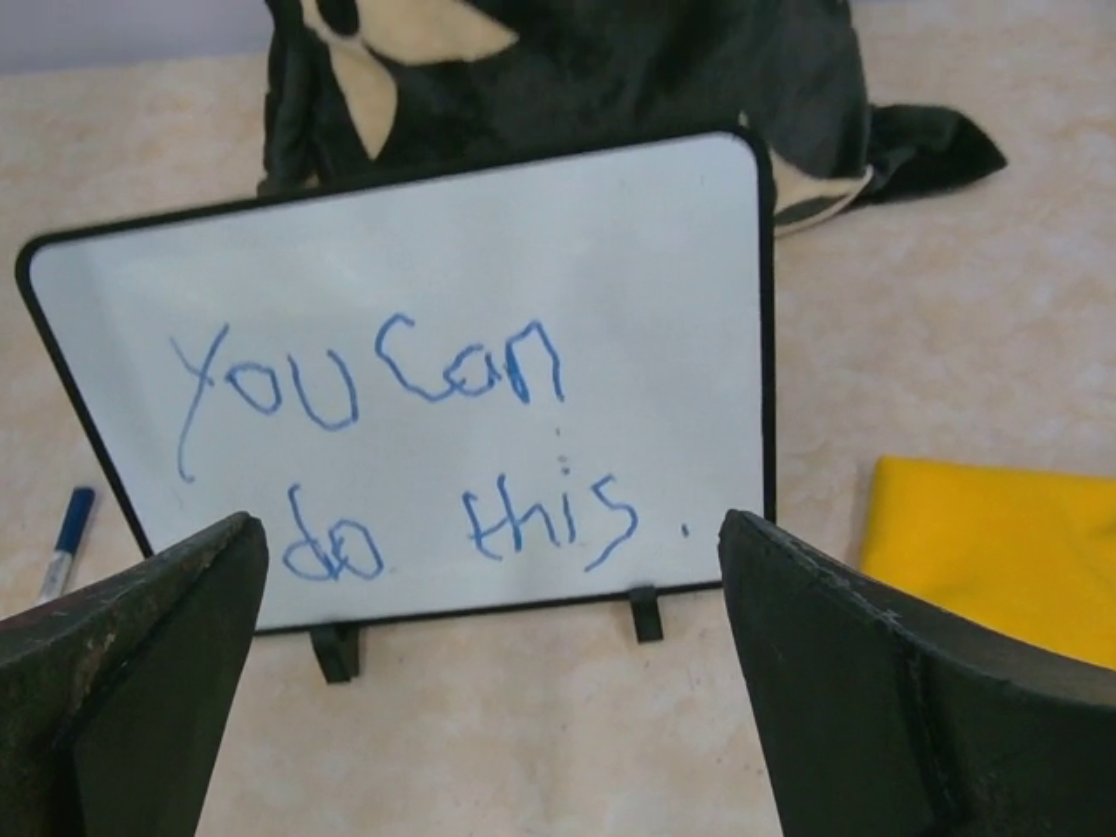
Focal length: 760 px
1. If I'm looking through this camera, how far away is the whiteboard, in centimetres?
31.1
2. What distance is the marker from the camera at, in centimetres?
43.2
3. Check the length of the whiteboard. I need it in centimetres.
29.4
